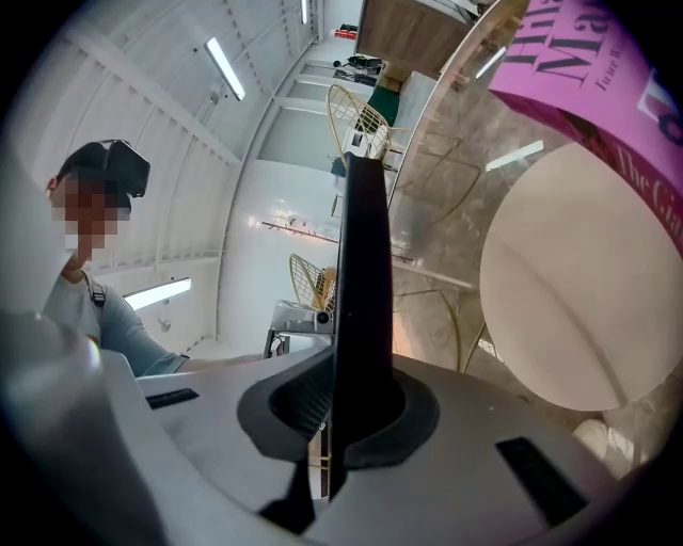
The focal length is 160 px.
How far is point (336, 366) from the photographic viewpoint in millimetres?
66

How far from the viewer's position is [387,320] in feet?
0.225

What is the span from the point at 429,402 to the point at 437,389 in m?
0.010

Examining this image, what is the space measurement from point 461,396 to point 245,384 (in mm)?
89

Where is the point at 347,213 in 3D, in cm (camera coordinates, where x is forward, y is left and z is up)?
(8.3, -0.2, 3.0)

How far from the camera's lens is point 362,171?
0.092 meters

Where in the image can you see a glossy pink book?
[598, 96]

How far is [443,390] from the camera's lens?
51mm

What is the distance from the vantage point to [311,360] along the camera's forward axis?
7.9cm

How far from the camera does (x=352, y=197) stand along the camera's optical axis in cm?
8.6

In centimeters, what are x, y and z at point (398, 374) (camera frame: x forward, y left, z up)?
(6.7, -2.7, -5.0)

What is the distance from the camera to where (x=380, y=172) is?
92 mm

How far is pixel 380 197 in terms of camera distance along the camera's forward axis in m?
0.086
